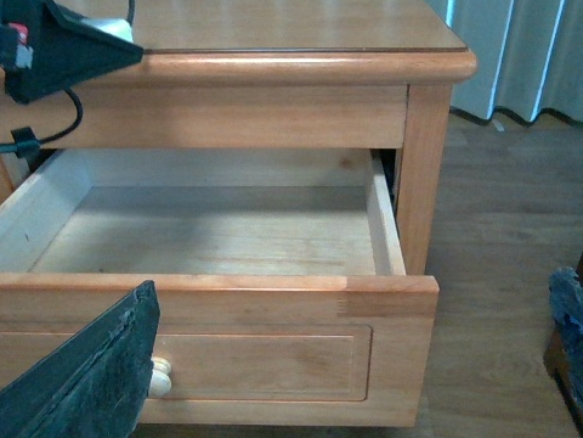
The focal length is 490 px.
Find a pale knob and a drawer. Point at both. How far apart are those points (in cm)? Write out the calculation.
Pale knob: at (159, 386), depth ≈ 31.6 cm
Drawer: at (295, 321), depth ≈ 30.8 cm
Gap in the image plane ≈ 10.0 cm
Depth gap = 31.6 - 30.8 = 0.8 cm
Straight-line distance = √(gap in the image plane² + depth gap²) = √(10.0² + 0.8²) = 10.0 cm
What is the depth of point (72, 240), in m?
0.51
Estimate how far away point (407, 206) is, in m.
0.47
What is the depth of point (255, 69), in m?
0.39
